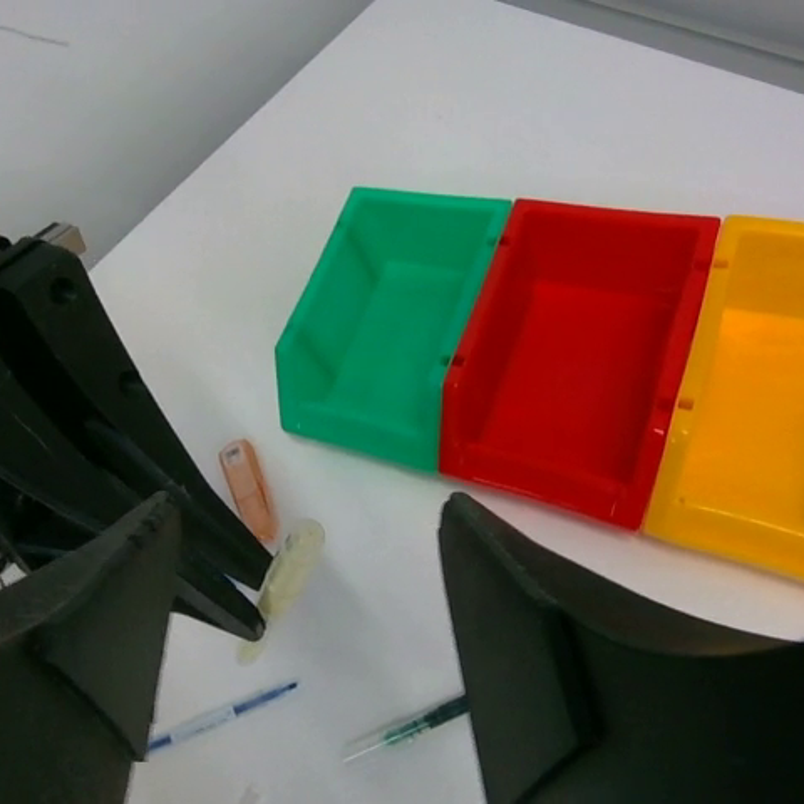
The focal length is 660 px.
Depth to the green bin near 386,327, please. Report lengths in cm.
50.9 cm
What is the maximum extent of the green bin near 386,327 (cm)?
18.5 cm
